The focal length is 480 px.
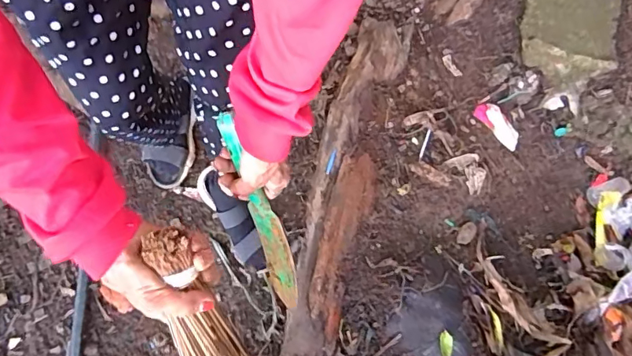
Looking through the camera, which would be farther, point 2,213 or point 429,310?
point 2,213

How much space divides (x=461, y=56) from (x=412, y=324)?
601 millimetres

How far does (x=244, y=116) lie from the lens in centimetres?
42.8

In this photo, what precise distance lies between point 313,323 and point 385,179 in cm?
31.4

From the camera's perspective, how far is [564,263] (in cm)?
102.7

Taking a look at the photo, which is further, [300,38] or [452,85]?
[452,85]

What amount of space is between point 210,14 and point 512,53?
2.529 ft

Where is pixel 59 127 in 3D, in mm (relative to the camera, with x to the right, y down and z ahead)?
(-189, -37, 355)

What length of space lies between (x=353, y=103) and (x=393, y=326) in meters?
0.46

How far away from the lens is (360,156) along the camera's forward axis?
3.233ft

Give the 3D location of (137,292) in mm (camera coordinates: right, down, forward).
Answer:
(-143, 92, 386)

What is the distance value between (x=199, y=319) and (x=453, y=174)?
0.71 meters

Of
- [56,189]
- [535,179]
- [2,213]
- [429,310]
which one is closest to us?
[56,189]

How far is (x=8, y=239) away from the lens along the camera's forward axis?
3.232 ft

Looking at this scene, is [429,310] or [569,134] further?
[569,134]

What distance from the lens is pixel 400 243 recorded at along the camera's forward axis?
96.0 centimetres

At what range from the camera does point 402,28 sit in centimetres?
108.7

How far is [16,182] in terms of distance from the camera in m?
0.34

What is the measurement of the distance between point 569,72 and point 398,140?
1.291 feet

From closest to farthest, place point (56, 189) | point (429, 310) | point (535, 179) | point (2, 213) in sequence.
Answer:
point (56, 189) → point (429, 310) → point (2, 213) → point (535, 179)

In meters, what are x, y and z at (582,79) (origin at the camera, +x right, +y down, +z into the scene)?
(0.566, -0.208, 1.025)

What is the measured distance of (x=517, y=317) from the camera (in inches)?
35.82

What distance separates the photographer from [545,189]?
1.10 meters
